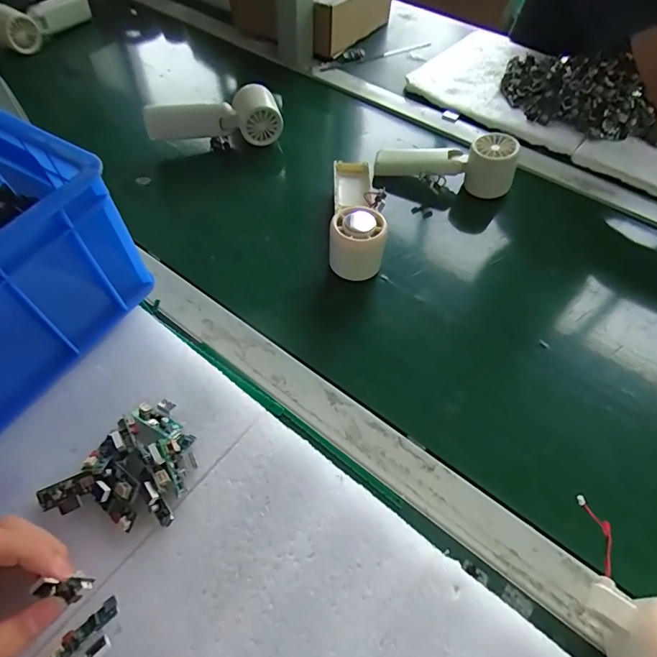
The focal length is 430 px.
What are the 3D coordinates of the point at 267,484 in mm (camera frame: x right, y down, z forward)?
(-42, 107, 298)

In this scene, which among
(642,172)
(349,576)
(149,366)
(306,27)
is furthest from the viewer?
(306,27)

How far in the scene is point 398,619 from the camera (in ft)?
0.846

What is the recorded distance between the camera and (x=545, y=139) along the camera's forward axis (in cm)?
58.0

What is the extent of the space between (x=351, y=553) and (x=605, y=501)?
0.214 meters

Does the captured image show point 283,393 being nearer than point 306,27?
Yes

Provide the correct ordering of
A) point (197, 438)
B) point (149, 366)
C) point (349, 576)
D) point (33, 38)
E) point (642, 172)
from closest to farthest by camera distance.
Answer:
point (349, 576) < point (197, 438) < point (149, 366) < point (642, 172) < point (33, 38)

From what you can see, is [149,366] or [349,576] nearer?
[349,576]

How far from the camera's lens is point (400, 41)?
80.8 centimetres

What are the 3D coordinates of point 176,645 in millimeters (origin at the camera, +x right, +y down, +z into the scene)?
(-87, 182, 247)

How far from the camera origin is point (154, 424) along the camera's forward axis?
1.031 feet

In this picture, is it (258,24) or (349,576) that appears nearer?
(349,576)

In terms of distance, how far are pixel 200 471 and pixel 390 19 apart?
2.723 ft

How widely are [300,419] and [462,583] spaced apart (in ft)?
0.537

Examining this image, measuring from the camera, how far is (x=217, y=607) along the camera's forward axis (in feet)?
0.846

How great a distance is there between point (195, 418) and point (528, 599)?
0.264 m

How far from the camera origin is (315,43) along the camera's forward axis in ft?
2.187

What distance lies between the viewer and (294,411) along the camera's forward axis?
1.196 ft

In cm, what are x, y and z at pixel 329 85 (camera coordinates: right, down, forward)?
(0.2, -39.7, 70.3)

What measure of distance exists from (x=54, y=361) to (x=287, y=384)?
0.611ft

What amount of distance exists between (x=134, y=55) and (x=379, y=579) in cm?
115.7

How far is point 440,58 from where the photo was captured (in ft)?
2.181

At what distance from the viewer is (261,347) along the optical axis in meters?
0.400
